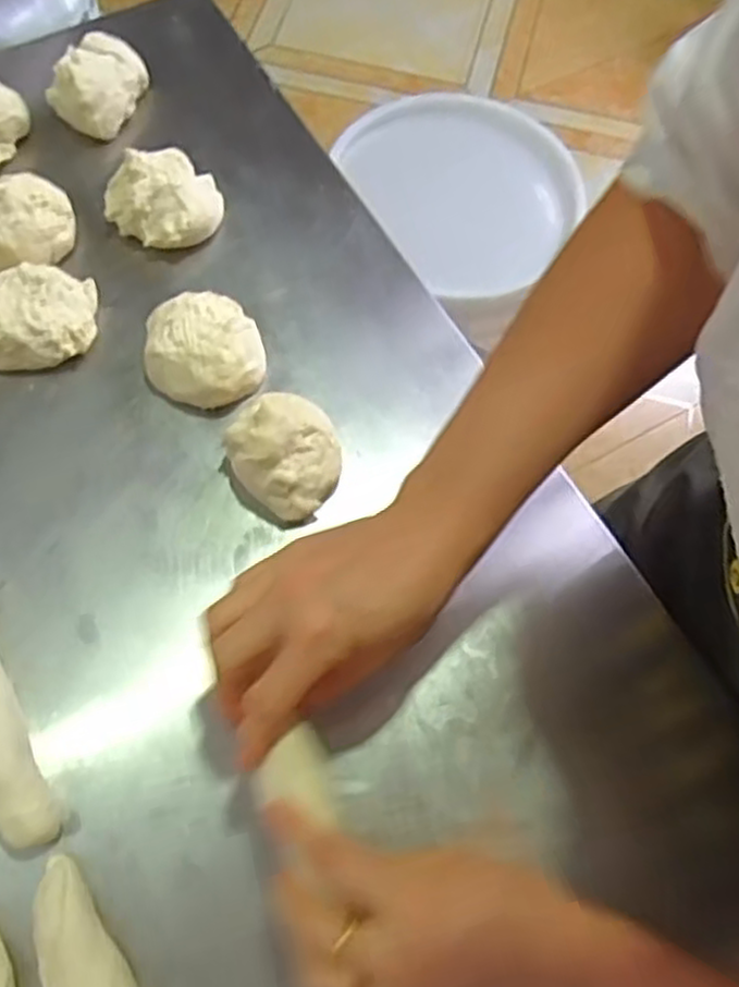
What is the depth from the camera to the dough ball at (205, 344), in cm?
53.6
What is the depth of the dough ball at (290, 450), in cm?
50.5
